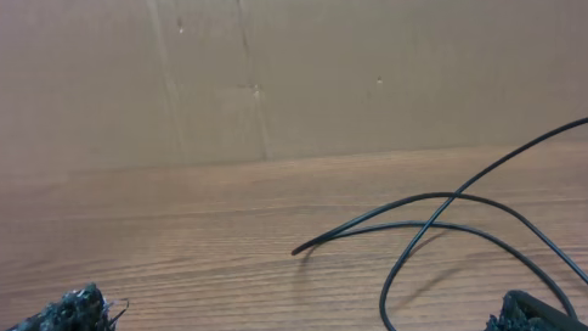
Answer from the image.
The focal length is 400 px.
> In this picture, how far from the camera is pixel [198, 35] (cm)?
60.5
> Distance from pixel [105, 119] to pixel [198, 35] (cm)?
23.3
> Who's closer to the camera, pixel [378, 183] or pixel [105, 119]?
pixel [378, 183]
> Which object, pixel [440, 258] or pixel [276, 123], has more distance to the camera?
pixel [276, 123]
> In this picture, how far from the camera is pixel [239, 12] (cm)?
58.1
